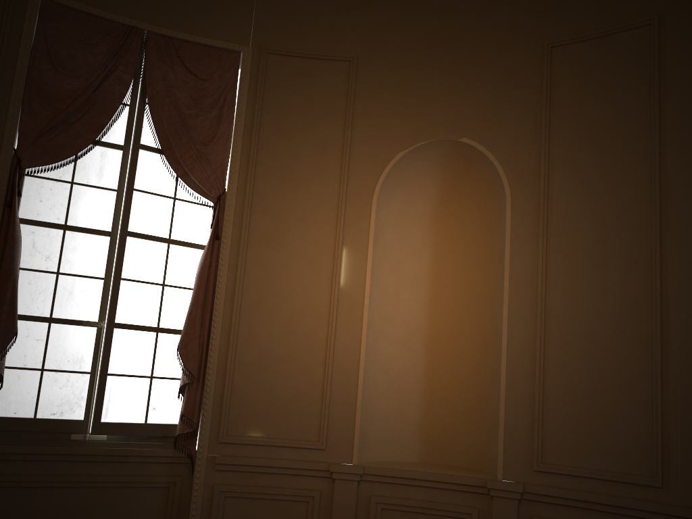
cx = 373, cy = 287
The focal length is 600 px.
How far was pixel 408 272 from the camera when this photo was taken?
14.7ft

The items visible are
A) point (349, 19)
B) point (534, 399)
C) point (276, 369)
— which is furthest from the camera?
point (349, 19)

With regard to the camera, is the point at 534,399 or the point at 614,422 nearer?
the point at 614,422

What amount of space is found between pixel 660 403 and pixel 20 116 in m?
4.18

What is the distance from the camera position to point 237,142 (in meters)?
4.24

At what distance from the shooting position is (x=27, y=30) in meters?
3.79

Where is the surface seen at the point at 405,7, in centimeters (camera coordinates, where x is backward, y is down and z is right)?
(-445, -207, 23)

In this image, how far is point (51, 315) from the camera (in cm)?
389

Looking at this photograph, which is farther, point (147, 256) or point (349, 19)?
point (349, 19)

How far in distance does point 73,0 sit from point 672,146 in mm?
3914

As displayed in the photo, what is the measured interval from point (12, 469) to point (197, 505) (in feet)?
3.76

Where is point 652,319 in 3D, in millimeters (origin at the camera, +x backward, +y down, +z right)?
(-3433, 184, 1597)

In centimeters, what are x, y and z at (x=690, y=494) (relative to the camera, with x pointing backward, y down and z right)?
(-317, 109, 168)

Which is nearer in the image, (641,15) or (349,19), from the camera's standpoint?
(641,15)

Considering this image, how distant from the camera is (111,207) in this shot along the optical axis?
13.5 feet

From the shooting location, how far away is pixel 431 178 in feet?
14.8

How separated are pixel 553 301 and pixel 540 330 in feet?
0.66

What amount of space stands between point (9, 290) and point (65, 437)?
101 cm

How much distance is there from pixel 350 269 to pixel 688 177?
84.7 inches

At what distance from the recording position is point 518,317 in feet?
12.5

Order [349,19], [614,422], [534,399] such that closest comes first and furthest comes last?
1. [614,422]
2. [534,399]
3. [349,19]

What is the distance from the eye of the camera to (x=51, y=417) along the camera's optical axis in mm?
3824

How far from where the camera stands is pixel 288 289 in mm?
4127
